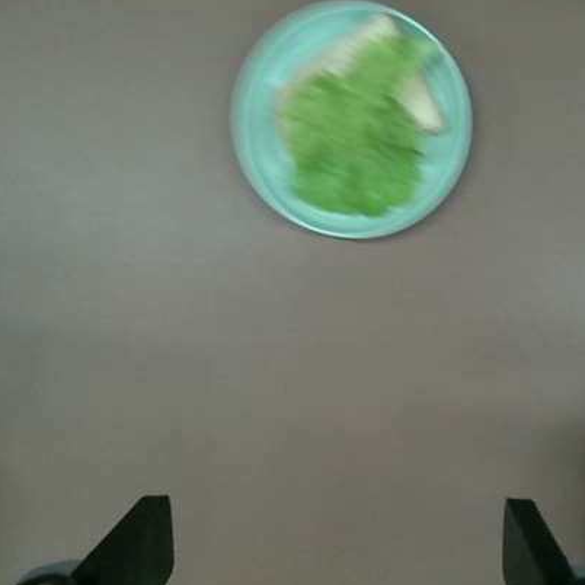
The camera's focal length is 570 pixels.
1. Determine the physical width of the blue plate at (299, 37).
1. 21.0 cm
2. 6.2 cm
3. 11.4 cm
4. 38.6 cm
1. 21.0 cm
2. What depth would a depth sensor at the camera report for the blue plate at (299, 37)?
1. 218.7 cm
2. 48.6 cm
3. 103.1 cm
2. 48.6 cm
